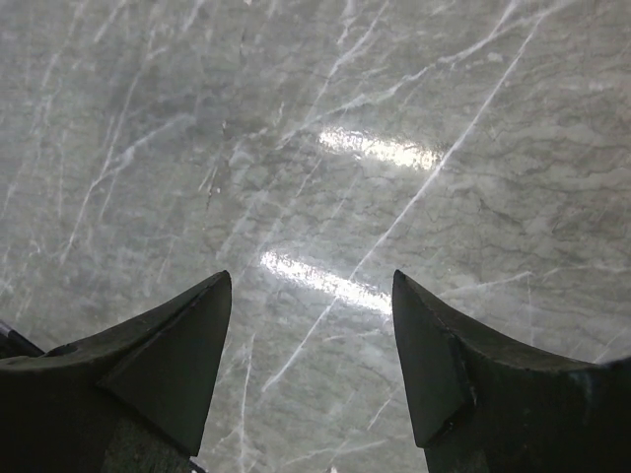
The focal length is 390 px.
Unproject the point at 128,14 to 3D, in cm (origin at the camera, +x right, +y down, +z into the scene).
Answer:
(-19.2, -21.7, 37.7)

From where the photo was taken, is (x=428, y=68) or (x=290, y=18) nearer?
(x=428, y=68)

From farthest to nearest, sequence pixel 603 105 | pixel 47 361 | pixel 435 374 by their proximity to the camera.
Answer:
1. pixel 603 105
2. pixel 435 374
3. pixel 47 361

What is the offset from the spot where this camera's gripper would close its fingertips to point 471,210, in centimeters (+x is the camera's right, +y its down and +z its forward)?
(10.0, -3.4, 9.7)

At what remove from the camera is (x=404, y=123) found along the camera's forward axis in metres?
0.263

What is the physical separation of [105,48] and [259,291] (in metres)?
0.302

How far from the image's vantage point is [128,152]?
0.384 meters

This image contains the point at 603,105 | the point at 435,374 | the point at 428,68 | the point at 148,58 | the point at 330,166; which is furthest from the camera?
the point at 148,58

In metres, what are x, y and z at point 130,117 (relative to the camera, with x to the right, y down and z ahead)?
(-0.191, -0.116, 0.381)

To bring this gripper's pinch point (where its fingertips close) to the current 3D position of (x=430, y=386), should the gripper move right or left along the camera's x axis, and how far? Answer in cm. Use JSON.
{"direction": "right", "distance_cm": 3.2}

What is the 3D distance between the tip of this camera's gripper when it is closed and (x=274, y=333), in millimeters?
181

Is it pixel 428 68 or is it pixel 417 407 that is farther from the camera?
pixel 428 68

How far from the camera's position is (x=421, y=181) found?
0.260 metres

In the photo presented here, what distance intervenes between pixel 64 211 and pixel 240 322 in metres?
0.265

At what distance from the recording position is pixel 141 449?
3.10 inches

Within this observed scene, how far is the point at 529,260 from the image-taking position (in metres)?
0.233

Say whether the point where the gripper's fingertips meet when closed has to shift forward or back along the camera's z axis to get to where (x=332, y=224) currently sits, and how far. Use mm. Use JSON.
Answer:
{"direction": "forward", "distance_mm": 141}

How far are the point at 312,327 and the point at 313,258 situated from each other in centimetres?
5.4

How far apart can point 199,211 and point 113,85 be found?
0.566 ft

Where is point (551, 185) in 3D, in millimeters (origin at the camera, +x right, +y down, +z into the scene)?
(135, -29, 227)

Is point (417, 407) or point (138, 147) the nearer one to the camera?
point (417, 407)

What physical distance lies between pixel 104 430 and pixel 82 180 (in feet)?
1.407

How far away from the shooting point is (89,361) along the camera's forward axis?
0.221 feet

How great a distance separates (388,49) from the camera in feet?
0.873

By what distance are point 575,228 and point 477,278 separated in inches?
2.44

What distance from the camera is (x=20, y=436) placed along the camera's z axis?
52 mm

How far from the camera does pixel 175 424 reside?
3.76 inches
